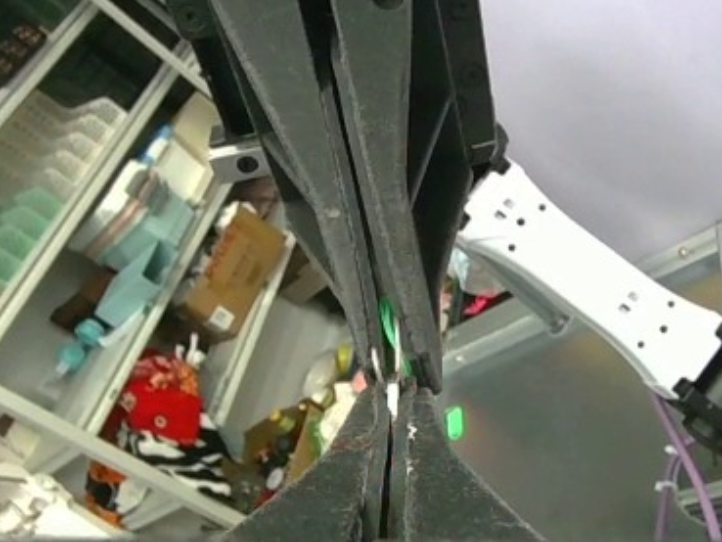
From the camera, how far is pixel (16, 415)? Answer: Maybe 190.0 cm.
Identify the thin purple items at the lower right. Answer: Purple cables or tubes
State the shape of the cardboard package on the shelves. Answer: It is a rectangular box.
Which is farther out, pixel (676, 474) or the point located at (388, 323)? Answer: The more distant is pixel (676, 474).
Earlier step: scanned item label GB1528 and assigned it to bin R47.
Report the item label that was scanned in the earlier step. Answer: The scanned item label was GB1528.
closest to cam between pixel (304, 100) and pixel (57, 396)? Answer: I'd say pixel (304, 100).
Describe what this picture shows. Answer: A dark robotic gripper with its jaws together is seen in front of tilted-looking shelves filled with bins, a cardboard box, fabrics and assorted items.
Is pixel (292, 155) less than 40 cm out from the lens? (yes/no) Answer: Yes
